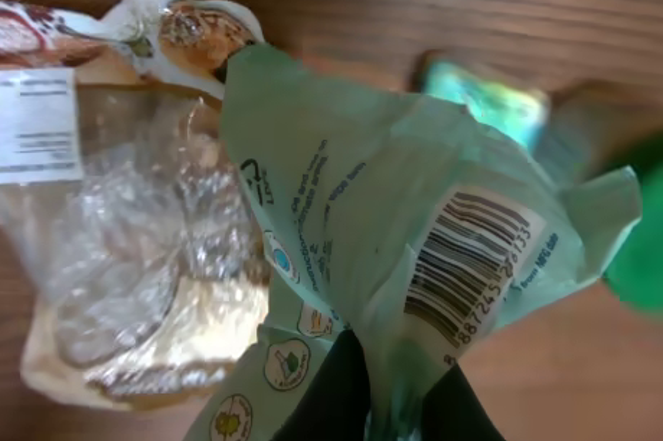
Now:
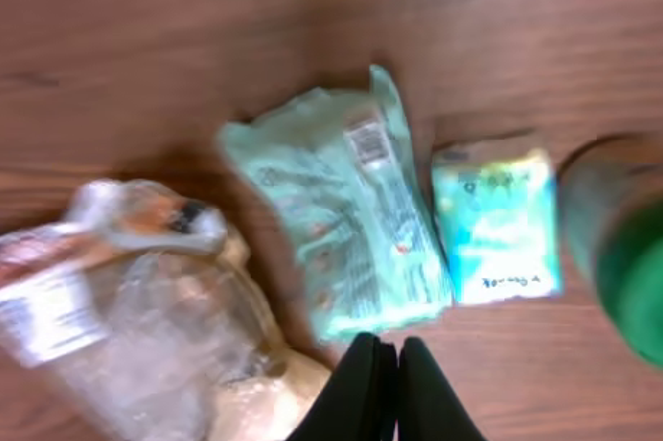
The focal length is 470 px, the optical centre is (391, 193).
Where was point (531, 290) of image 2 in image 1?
hidden
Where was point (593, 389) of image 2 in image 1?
[523, 341]
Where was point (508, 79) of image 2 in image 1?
[513, 2]
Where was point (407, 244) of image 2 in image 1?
hidden
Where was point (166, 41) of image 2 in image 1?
out of view
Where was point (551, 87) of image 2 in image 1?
[552, 19]
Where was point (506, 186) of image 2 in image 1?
[499, 112]
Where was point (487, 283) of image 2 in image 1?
hidden
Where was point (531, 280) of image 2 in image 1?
hidden
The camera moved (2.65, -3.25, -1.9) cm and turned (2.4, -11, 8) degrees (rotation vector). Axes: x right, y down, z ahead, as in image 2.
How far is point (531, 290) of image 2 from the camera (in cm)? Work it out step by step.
Match in image 1: hidden, so can't triangulate
Depth by eye ≈ 22.4 cm
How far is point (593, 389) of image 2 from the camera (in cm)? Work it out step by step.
Match in image 1: (523, 341)
Lens distortion: small
Without the rotation = (523, 341) rotated by (-2.4, 11, -8) degrees = (653, 348)
Disparity in x = 653 − 593 = 60 px
Pixels from centre = 653 − 391 = 262 px
Depth = (focal length × move right − pixels from centre × move ahead) / disparity = (470 × 2.65 − 262 × (-1.9)) / 60 = (1245.5 − (-497.8)) / 60 = 1743.3 / 60 = 29.1 cm
